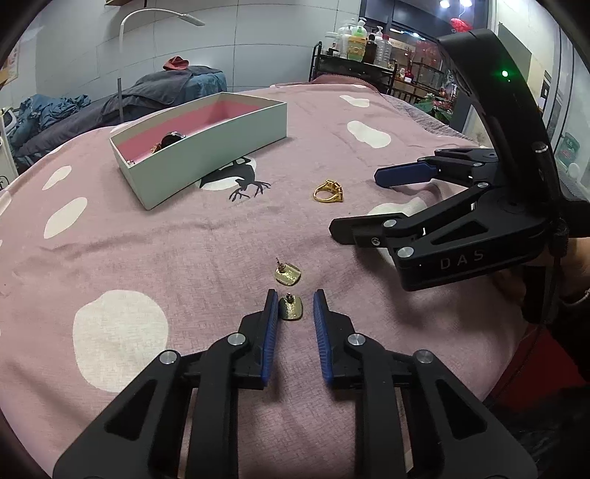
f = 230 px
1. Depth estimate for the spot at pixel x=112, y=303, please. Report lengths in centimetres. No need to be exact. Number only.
10
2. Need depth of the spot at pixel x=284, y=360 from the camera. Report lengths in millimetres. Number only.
93
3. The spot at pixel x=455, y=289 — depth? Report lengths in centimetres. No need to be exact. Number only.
12
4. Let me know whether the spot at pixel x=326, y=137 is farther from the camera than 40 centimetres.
no
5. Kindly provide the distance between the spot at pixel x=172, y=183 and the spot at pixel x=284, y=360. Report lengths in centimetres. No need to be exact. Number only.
18
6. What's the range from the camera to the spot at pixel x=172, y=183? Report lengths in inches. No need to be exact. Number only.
7
